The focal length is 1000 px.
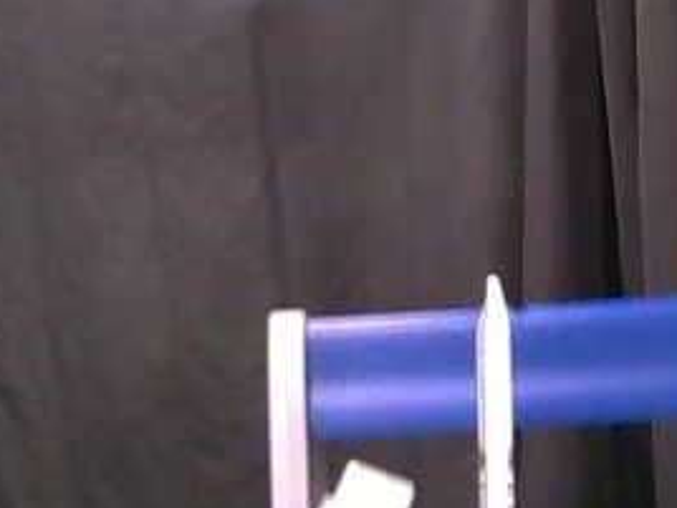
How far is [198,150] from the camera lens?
1.366 meters

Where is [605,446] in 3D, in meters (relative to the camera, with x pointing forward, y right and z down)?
(1.102, 0.302, 0.217)

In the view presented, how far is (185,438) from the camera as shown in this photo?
4.604 feet

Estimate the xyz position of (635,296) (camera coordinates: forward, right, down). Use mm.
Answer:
(1023, 313, 45)

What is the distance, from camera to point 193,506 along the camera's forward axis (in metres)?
1.405

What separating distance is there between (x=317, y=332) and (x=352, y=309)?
0.709 metres

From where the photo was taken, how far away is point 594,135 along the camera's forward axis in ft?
3.534

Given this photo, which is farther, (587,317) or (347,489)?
(587,317)

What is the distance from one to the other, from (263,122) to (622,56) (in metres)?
0.515

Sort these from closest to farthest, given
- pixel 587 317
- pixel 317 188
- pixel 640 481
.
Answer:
pixel 587 317
pixel 640 481
pixel 317 188

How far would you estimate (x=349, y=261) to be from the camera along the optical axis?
1.302 meters

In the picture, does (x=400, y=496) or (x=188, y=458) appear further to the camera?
(x=188, y=458)

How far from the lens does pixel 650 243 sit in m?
0.926

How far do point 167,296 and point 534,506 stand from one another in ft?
1.918

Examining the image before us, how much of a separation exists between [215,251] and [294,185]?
14.5 centimetres

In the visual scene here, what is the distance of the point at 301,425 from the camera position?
0.578 meters

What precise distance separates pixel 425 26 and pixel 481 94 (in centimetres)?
12.2

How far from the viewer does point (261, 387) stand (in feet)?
4.451

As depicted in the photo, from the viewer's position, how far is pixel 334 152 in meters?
1.298

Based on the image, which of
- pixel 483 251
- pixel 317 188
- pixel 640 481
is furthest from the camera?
pixel 317 188

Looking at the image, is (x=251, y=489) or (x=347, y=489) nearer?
(x=347, y=489)

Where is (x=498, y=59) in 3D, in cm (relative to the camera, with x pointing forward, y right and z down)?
(118.0, 19.3, -23.3)

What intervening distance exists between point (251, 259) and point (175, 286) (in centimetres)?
12.1
